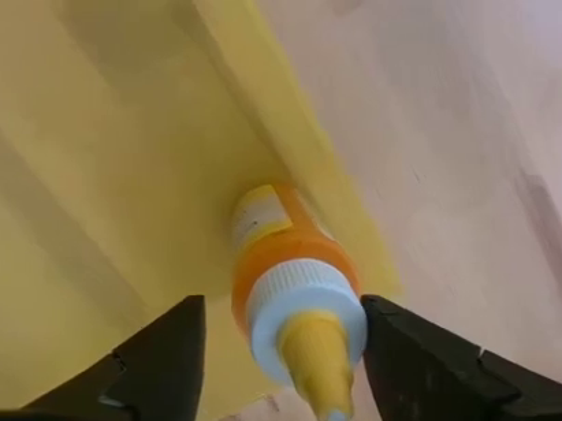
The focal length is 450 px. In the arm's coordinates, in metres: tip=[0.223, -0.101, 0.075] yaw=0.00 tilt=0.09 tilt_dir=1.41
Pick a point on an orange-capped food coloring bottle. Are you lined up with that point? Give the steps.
Orange-capped food coloring bottle: at (298, 312)
Going straight down, the gripper lands at: (292, 318)
Offset right in the image ≈ 0.000 m
Offset up in the image ≈ 0.007 m
Image right, in the arm's axes = (cos(yaw), sin(yaw)) = (cos(0.00), sin(0.00)) = (1.000, 0.000)
Image up, in the arm's axes = (-sin(yaw), cos(yaw)) = (0.000, 1.000)
Move = offset right × image right + offset up × image up = 0.000 × (1.000, 0.000) + 0.007 × (0.000, 1.000) = (0.000, 0.007) m
Target = tip + move = (0.223, -0.101) + (0.000, 0.007) = (0.223, -0.094) m
Distance to move = √(0.000² + 0.007²) = 0.007 m
Lined up (within 0.02 m)? 0.007 < 0.02, so yes
